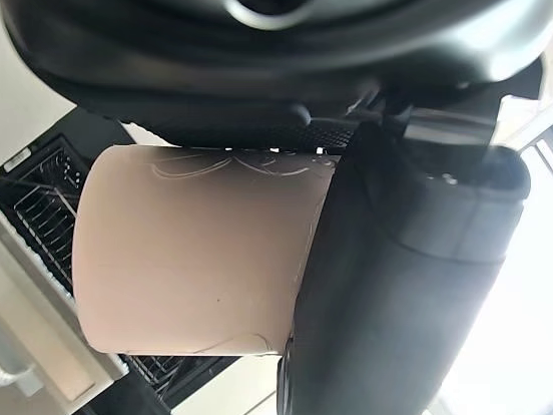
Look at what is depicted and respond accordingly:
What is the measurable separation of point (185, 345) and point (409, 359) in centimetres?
6.1

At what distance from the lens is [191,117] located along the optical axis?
0.205 ft

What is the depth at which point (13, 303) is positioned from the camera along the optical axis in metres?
0.315

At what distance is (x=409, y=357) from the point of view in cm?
6.8

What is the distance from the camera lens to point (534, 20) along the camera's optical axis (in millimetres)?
42

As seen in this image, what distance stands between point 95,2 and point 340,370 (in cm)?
8.5

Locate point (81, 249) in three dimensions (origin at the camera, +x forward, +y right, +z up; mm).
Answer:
(88, -56, -12)

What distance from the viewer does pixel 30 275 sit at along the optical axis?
0.324m

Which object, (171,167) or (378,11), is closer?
(378,11)

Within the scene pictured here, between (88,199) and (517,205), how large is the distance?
0.104 m

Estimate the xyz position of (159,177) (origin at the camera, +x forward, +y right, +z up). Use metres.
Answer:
(0.091, -0.035, 0.009)

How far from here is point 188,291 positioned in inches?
3.41

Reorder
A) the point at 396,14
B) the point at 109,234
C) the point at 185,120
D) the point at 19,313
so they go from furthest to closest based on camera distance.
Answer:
1. the point at 19,313
2. the point at 109,234
3. the point at 185,120
4. the point at 396,14

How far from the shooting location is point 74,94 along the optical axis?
58 millimetres

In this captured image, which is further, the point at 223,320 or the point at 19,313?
the point at 19,313

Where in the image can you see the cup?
(195, 257)

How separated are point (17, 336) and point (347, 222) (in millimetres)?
397

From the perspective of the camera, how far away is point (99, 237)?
87mm
